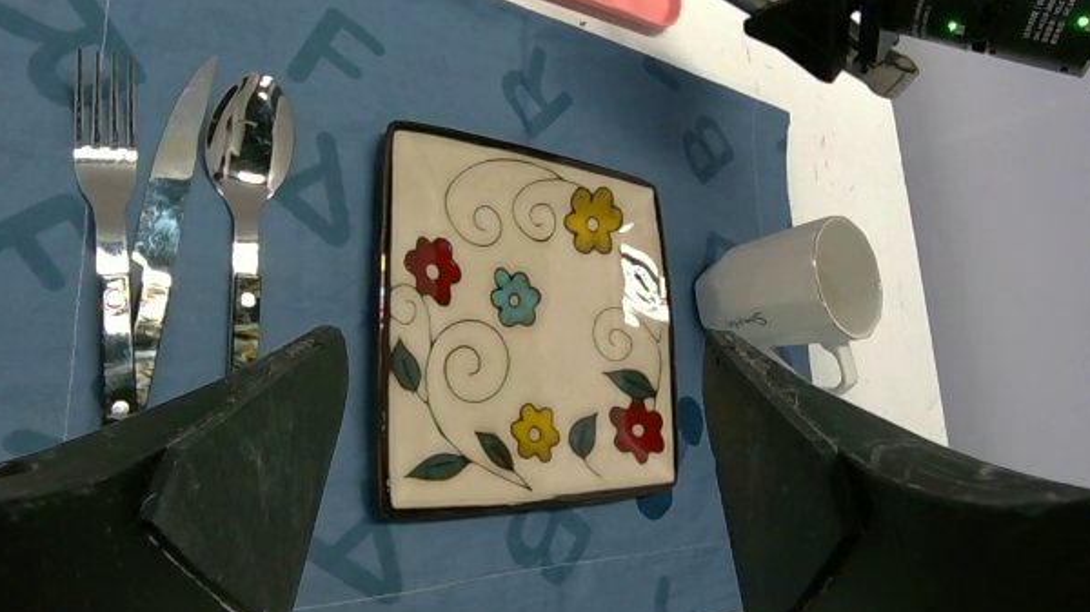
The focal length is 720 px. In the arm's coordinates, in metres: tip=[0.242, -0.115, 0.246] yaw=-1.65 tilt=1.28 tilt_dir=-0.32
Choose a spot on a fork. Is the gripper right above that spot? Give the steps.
Fork: pixel (104, 222)
Going straight down, the gripper lands at: (216, 420)
Gap right in the image ≈ -0.059 m
Gap up in the image ≈ 0.081 m
Image right, in the arm's axes = (cos(yaw), sin(yaw)) = (cos(-1.65), sin(-1.65)) = (-0.079, -0.997)
Image up, in the arm's axes = (-sin(yaw), cos(yaw)) = (0.997, -0.079)
Move = gap right × image right + gap up × image up = -0.059 × (-0.079, -0.997) + 0.081 × (0.997, -0.079) = (0.085, 0.052) m
Target = tip + move = (0.242, -0.115) + (0.085, 0.052) = (0.327, -0.063) m
Length of the move = √(0.085² + 0.052²) = 0.100 m
Lined up (within 0.02 m)? 0.100 ≥ 0.02, so no
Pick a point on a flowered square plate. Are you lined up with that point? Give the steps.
Flowered square plate: pixel (522, 322)
Going straight down, the gripper lands at: (216, 420)
Gap right in the image ≈ 0.162 m
Gap up in the image ≈ 0.068 m
Image right, in the arm's axes = (cos(yaw), sin(yaw)) = (cos(-1.65), sin(-1.65)) = (-0.079, -0.997)
Image up, in the arm's axes = (-sin(yaw), cos(yaw)) = (0.997, -0.079)
Move = gap right × image right + gap up × image up = 0.162 × (-0.079, -0.997) + 0.068 × (0.997, -0.079) = (0.055, -0.167) m
Target = tip + move = (0.242, -0.115) + (0.055, -0.167) = (0.297, -0.282) m
Length of the move = √(0.055² + (-0.167)²) = 0.176 m
Lined up (within 0.02 m)? 0.176 ≥ 0.02, so no
